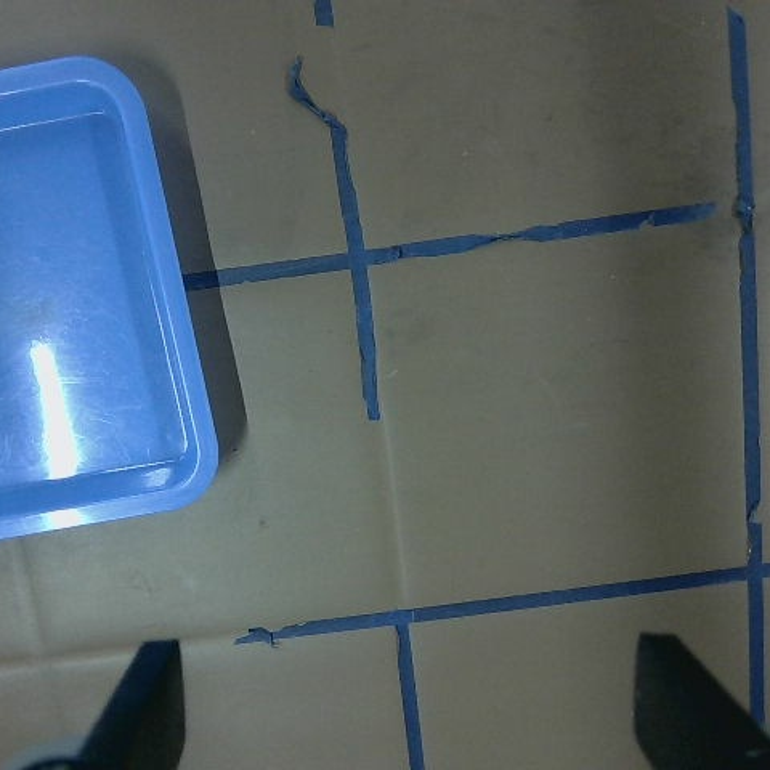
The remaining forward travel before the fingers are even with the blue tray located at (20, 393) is 31.3 cm.
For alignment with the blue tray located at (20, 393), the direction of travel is left.
